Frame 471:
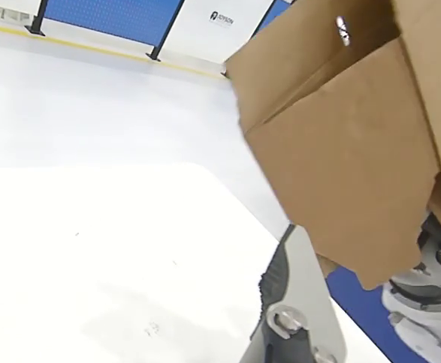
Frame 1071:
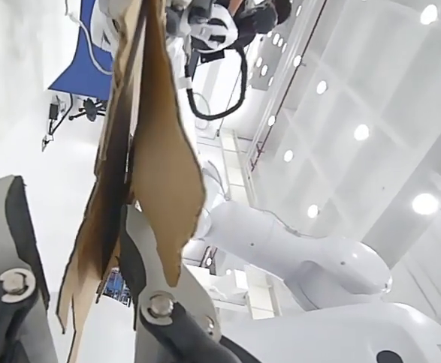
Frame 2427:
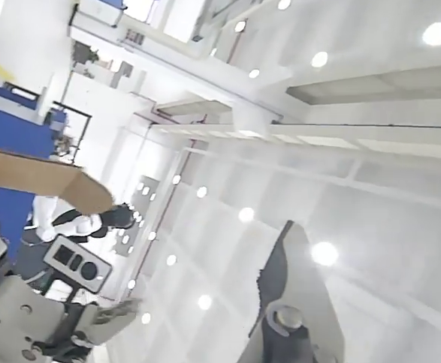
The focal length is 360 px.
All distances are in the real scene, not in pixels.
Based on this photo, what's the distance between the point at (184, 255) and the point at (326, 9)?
5.04 m
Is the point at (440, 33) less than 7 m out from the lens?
yes
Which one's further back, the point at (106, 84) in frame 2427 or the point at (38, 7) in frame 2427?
the point at (106, 84) in frame 2427
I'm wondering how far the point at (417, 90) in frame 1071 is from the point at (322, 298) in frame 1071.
5.65 m
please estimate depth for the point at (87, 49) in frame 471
3.12 m
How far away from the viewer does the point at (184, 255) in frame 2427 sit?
7.86 m
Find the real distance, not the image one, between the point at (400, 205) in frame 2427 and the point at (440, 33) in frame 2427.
2.08 m
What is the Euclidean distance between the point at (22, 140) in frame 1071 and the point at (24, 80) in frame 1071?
2.19 m
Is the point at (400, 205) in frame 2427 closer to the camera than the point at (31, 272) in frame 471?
no
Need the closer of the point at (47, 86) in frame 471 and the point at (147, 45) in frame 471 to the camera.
the point at (47, 86) in frame 471
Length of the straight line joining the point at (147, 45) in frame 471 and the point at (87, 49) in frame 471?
0.94 m
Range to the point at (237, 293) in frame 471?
0.58 m
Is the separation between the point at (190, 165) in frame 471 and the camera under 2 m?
yes
